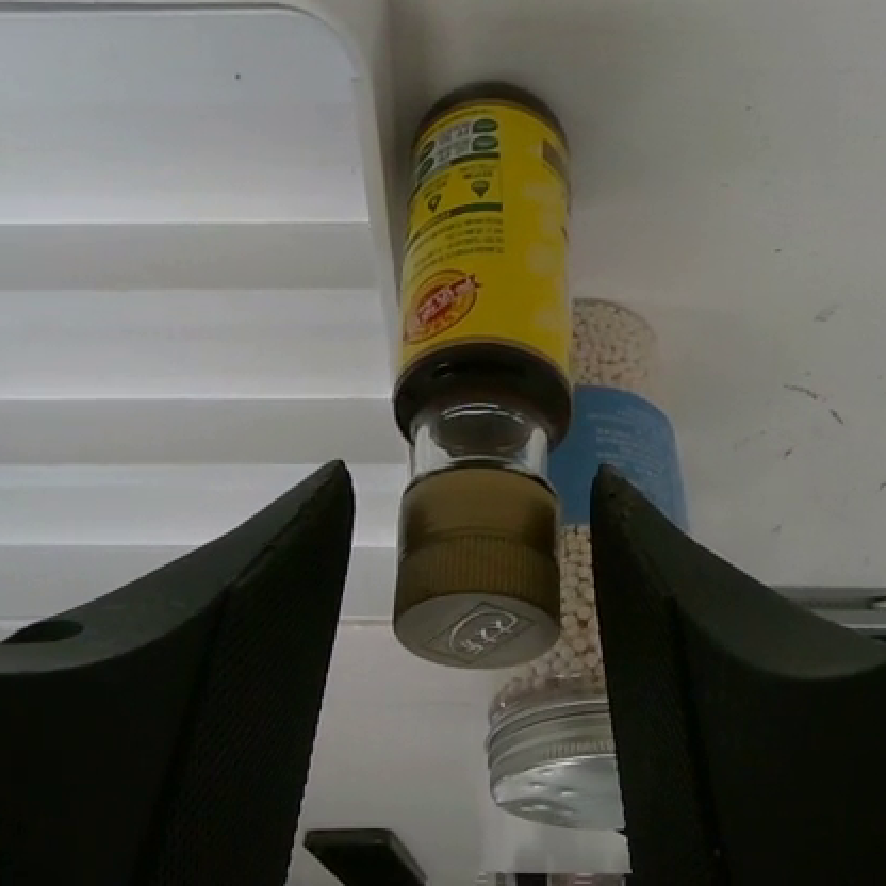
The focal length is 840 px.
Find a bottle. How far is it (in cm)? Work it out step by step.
Location: (484, 386)
Endpoints: (399, 375), (567, 375)
Size in pixels = 567 - 399 = 168 px
Real size ~ 3.3 cm
Distance from the camera = focal length * real size / size in pixels = 840 * 3.3 / 168 = 16.5 cm
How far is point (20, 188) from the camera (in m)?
0.24
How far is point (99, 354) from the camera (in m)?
0.29
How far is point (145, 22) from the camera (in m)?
0.21
